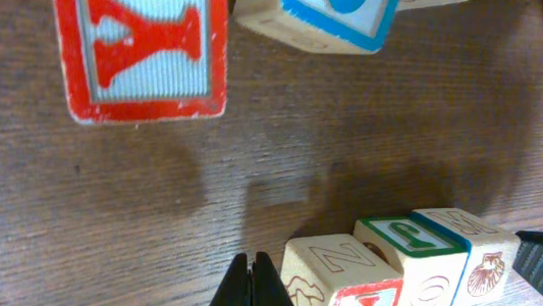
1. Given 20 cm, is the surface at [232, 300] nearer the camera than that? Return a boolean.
True
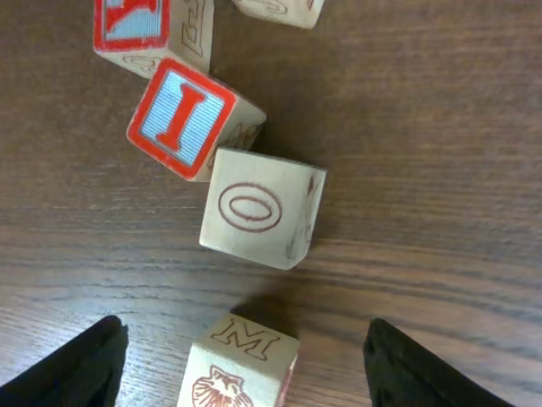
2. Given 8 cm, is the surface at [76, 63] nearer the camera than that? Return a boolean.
False
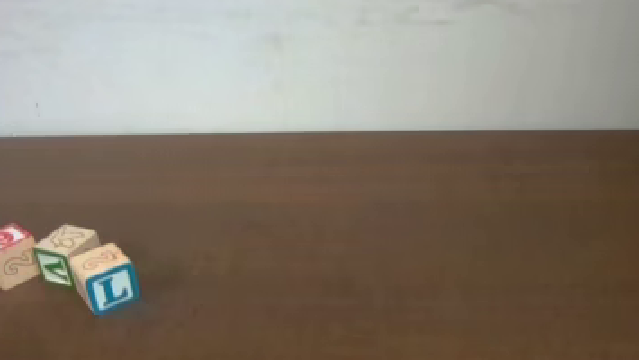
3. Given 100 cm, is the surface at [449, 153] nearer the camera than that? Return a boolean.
True
